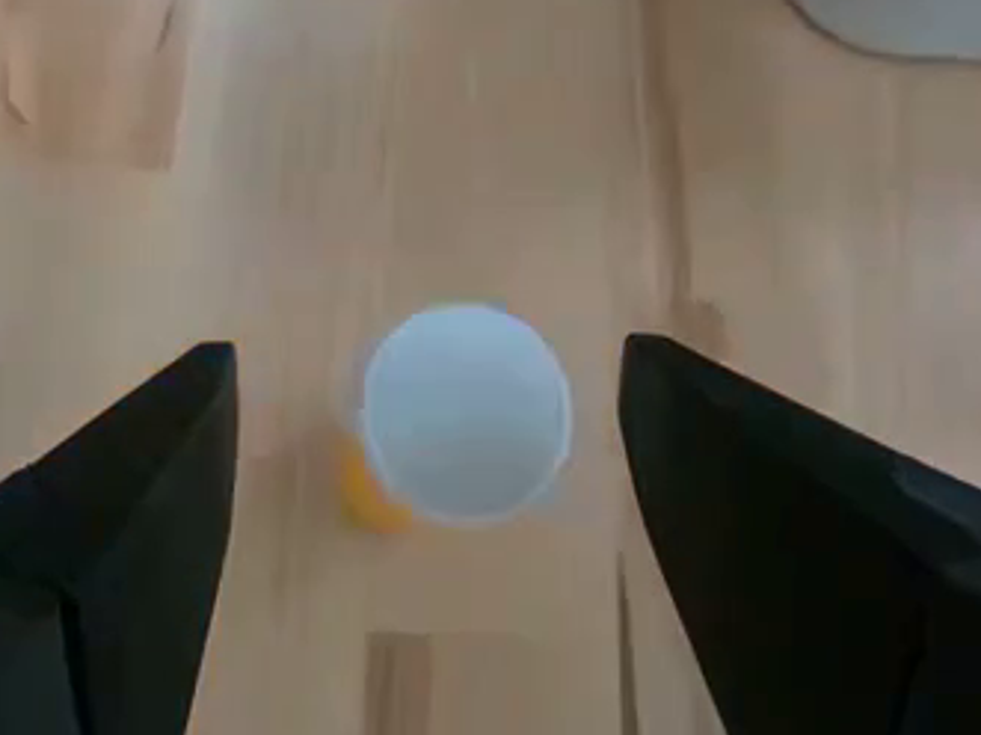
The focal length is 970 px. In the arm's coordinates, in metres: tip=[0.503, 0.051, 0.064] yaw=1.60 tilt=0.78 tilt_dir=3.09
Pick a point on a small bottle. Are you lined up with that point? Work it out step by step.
Small bottle: at (469, 410)
Spot straight below the gripper: (438, 407)
Gap right in the image ≈ 0.004 m
Gap up in the image ≈ 0.000 m
Image right, in the arm's axes = (cos(yaw), sin(yaw)) = (cos(1.60), sin(1.60)) = (-0.029, 1.000)
Image up, in the arm's axes = (-sin(yaw), cos(yaw)) = (-1.000, -0.029)
Move = gap right * image right + gap up * image up = 0.004 * (-0.029, 1.000) + 0.000 * (-1.000, -0.029) = (0.000, 0.004) m
New position = tip + move = (0.503, 0.051) + (0.000, 0.004) = (0.503, 0.055) m
Length of the move = sqrt(0.000^2 + 0.004^2) = 0.004 m
Lined up (within 0.02 m)? 0.004 < 0.02, so yes
